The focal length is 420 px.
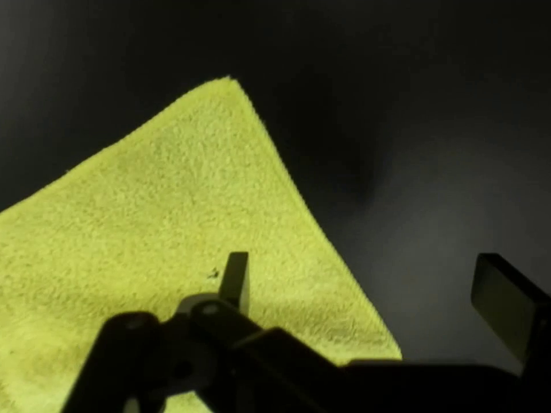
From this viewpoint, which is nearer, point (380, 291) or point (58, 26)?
point (58, 26)

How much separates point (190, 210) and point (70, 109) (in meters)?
0.069

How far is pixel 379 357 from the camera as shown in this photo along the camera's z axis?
0.223 meters

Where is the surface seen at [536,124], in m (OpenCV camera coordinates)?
(0.125, -0.039, 0.200)

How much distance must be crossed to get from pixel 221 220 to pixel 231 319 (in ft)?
0.309

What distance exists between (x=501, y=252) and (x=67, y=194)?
21.5cm

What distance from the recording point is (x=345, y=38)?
0.188 meters

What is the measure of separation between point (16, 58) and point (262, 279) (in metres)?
0.148

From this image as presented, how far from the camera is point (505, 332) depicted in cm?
13.7

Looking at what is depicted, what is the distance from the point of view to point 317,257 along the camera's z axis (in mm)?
210

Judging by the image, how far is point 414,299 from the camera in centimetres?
22.0

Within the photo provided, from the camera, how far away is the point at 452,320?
0.224 meters

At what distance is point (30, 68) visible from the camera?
187 millimetres

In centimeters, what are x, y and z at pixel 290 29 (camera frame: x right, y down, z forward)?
(0.7, -7.8, 18.7)

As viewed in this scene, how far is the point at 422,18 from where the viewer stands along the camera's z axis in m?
0.187

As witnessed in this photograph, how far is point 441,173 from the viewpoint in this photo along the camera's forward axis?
0.669 feet

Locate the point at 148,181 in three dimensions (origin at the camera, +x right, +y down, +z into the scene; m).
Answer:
(-0.059, -0.012, 0.196)

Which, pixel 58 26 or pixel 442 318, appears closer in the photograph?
pixel 58 26

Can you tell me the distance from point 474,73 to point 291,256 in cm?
12.1

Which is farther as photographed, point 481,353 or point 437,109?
point 481,353

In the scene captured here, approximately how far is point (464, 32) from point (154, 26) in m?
0.137
